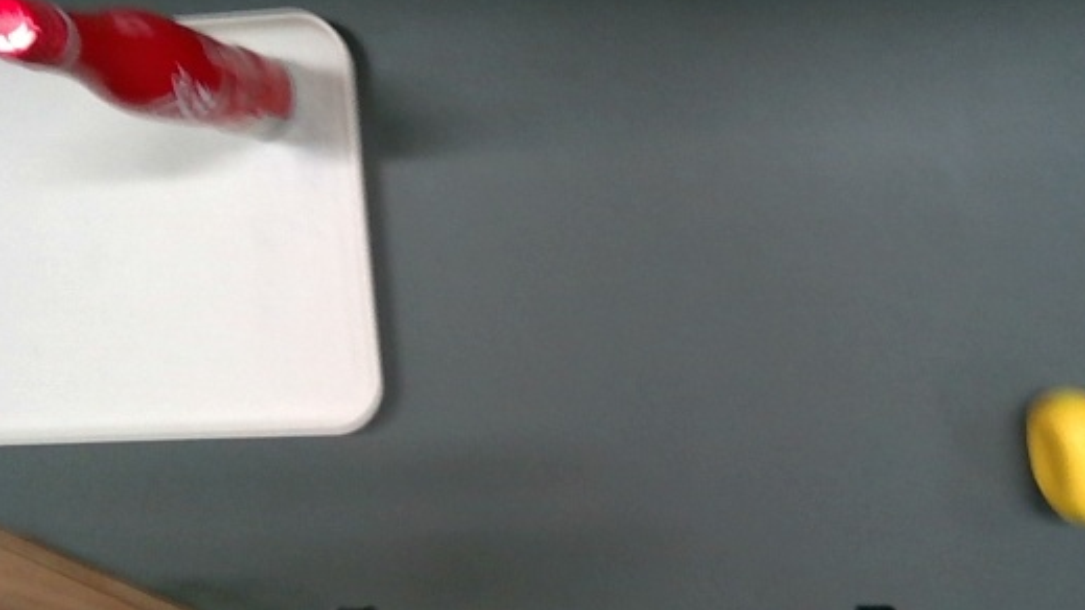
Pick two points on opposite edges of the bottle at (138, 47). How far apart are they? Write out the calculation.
Physical size ≈ 4.7 cm
Endpoints: (121, 107), (148, 13)
Size in the image = sqrt((148 - 121)^2 + (107 - 13)^2) = 98 px
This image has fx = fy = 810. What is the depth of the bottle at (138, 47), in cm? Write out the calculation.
Depth = focal length * physical size / size in the image = 810 * 4.7 / 98 = 38.8 cm
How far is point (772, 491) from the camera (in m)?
0.523
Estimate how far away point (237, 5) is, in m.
0.495
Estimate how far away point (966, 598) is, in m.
0.530
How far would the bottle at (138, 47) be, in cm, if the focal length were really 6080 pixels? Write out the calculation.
Depth = focal length * physical size / size in the image = 6080 * 4.7 / 98 = 291.6 cm
